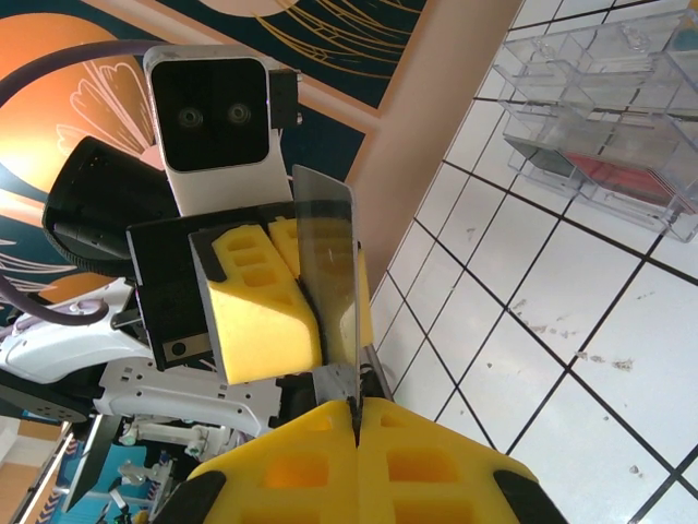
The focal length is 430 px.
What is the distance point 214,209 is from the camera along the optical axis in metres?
0.181

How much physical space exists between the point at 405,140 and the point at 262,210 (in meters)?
0.590

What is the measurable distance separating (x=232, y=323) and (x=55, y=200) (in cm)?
15.2

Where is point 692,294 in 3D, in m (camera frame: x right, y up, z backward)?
(0.217, -0.017, -0.269)

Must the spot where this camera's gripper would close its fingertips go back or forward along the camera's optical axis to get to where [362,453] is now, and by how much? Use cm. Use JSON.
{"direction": "back", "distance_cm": 2.5}

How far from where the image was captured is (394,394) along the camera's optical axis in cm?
57.4

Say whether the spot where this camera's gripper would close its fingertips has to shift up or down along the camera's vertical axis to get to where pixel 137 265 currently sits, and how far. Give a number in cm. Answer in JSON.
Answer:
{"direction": "up", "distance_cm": 3.5}

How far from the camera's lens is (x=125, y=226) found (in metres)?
0.228

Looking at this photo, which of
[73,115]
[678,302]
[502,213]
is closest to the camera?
[678,302]

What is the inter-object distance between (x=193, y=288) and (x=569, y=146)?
0.311 metres

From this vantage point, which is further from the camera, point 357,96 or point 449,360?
point 357,96

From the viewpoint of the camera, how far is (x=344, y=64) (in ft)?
2.203

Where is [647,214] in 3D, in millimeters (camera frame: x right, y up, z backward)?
(221, 39, -316)

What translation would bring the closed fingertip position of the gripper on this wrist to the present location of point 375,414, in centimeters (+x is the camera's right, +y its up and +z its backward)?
(0.3, 0.6, 1.1)

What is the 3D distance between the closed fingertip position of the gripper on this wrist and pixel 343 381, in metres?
0.012

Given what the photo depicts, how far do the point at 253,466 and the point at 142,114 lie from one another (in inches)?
27.98

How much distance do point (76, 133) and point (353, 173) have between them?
0.434 meters

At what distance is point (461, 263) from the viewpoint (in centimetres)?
53.0

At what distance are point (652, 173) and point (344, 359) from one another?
271 mm

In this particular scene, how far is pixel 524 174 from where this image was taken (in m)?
0.466

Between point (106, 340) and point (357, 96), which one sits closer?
point (106, 340)

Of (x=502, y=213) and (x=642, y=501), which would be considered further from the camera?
(x=502, y=213)

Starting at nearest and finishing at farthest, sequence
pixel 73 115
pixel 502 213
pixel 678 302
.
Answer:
pixel 678 302 < pixel 502 213 < pixel 73 115

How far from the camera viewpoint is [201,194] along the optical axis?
0.580ft

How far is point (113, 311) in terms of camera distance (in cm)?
33.3

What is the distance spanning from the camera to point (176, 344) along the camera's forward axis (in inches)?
7.35

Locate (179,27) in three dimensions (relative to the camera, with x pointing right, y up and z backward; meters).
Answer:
(-0.246, 0.347, -0.621)
